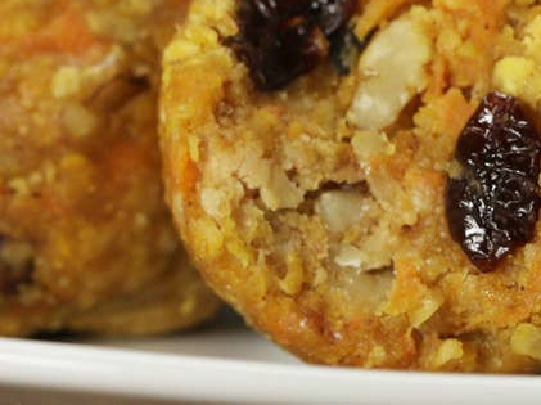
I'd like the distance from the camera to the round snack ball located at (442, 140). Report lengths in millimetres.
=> roughly 148 mm
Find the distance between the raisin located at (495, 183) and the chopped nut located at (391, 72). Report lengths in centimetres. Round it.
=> roughly 1 cm
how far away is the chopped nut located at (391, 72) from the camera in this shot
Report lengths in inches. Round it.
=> roughly 6 in
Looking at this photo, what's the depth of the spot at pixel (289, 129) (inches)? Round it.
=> roughly 6 in
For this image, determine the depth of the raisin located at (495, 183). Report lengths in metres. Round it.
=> roughly 0.14 m
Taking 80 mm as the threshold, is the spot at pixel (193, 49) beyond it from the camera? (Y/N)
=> Y
